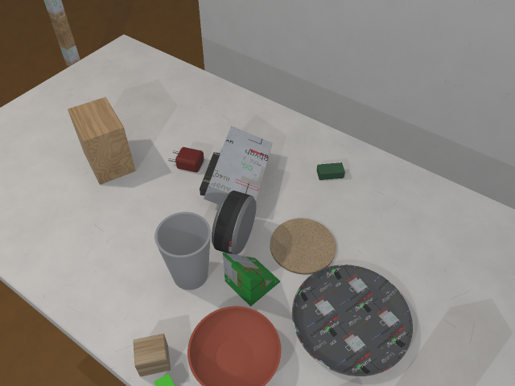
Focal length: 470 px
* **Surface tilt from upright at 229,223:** 51 degrees
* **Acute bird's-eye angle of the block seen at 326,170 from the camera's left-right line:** 7 degrees
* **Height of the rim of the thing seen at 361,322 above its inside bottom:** 1.0cm
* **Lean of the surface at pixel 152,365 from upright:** 2 degrees
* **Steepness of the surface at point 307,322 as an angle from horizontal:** 1 degree
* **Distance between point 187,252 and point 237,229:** 8.5cm
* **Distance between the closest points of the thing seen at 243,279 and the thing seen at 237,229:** 0.8cm
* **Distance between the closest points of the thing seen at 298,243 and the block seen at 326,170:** 8.4cm
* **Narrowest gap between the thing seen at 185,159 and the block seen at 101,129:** 5.4cm
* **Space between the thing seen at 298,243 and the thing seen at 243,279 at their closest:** 1.7cm
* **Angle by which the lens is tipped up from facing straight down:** 41 degrees
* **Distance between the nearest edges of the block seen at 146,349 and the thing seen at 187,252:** 7.4cm
